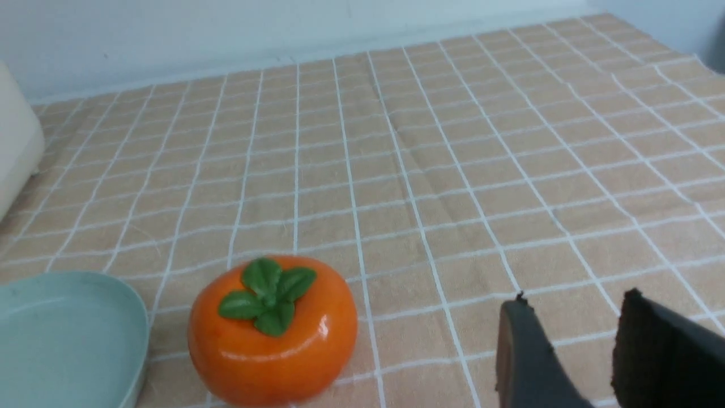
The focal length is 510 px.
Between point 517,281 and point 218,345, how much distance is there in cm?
19.0

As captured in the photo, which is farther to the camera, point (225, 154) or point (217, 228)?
point (225, 154)

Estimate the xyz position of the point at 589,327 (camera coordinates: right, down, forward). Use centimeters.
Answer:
(12.5, 6.6, 29.9)

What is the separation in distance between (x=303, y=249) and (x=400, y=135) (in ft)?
0.592

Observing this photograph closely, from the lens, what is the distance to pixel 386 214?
0.412 metres

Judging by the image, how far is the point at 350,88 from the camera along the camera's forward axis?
626mm

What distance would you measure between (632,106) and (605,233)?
0.653 ft

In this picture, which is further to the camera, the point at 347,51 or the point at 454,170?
the point at 347,51

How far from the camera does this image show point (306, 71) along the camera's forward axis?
2.257 ft

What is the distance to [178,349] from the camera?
0.325 meters

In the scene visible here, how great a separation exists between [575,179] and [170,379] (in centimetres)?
32.8

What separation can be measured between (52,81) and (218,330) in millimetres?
656

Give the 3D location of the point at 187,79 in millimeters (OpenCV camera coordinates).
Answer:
(-261, -189, 724)

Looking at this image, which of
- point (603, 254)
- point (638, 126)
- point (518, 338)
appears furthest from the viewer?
point (638, 126)

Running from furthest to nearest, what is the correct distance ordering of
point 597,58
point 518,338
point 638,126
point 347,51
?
point 347,51 > point 597,58 > point 638,126 > point 518,338

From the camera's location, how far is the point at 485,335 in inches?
11.98

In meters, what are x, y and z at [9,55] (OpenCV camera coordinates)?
(-0.500, -0.217, 0.705)

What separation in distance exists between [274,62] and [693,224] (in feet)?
1.857

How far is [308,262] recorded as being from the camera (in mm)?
294

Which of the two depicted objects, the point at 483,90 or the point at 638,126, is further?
the point at 483,90

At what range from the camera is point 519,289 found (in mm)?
329

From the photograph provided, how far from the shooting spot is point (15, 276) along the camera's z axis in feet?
1.333

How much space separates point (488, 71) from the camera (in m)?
0.608
